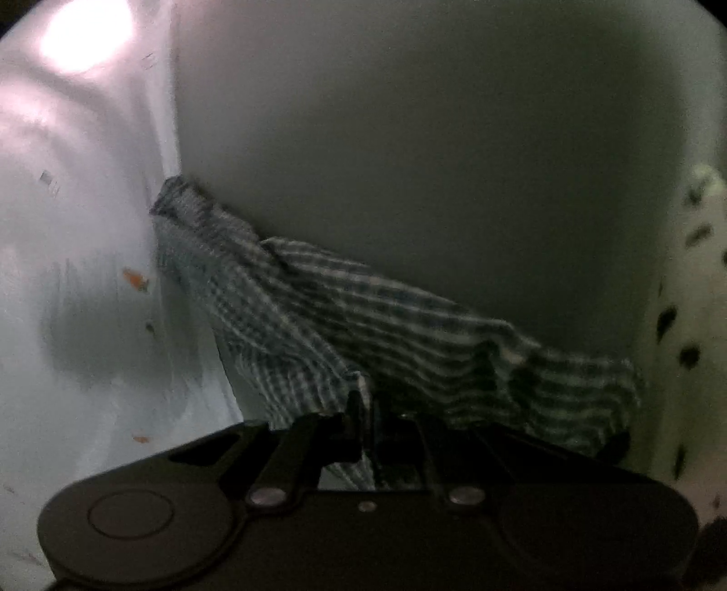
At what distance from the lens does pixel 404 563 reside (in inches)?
1.69

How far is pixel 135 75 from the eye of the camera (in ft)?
1.12

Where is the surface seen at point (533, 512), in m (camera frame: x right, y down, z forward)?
(0.031, 0.037, 0.050)

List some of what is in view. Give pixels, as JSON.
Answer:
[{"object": "shirt", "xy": [409, 327]}, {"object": "desk", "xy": [409, 159]}, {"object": "spotted fabric", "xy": [691, 318]}]

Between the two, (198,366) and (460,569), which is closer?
(460,569)

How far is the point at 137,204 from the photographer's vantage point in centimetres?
48.2

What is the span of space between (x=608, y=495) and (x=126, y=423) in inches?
36.08

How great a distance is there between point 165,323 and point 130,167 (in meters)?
0.34

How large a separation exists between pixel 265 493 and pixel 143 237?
644mm

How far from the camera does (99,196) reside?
41.9cm

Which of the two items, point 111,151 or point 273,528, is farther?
point 111,151

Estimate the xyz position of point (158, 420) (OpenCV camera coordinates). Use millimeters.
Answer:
(-542, 266, 711)

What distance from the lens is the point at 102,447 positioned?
61.3 centimetres

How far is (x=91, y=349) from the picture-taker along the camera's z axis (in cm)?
52.7

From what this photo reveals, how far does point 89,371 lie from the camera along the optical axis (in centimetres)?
53.8

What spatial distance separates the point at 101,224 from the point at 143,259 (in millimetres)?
117

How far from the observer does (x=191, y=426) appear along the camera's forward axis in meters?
0.80

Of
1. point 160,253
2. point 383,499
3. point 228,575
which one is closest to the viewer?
point 228,575
